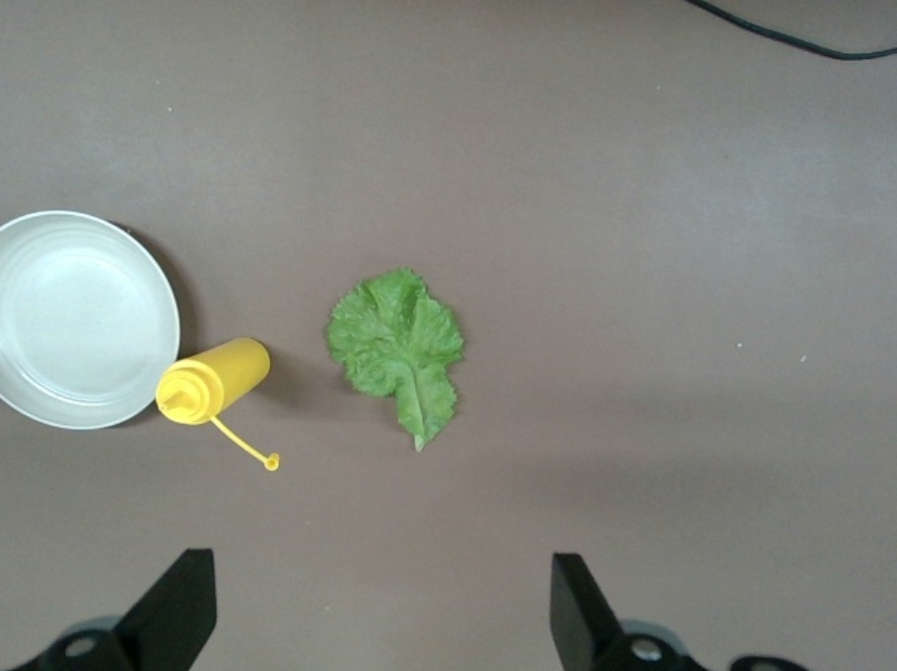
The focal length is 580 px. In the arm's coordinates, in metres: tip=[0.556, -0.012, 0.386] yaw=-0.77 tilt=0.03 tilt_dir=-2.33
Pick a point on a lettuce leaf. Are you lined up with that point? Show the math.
Lettuce leaf: pixel (396, 348)
Where the gripper would land: (410, 364)
Error right in the picture: about -0.013 m
Error up in the picture: about 0.014 m
Picture right, in the arm's axes = (cos(yaw), sin(yaw)) = (cos(-0.77), sin(-0.77)) = (0.718, -0.696)
Picture up, in the arm's axes = (-sin(yaw), cos(yaw)) = (0.696, 0.718)
Move = error right * picture right + error up * picture up = -0.013 * (0.718, -0.696) + 0.014 * (0.696, 0.718) = (0.000, 0.019) m
Goal = tip + move = (0.556, -0.012) + (0.000, 0.019) = (0.556, 0.007) m
Length of the move = sqrt(0.000^2 + 0.019^2) = 0.019 m
Lined up (within 0.02 m)? 0.019 < 0.02, so yes
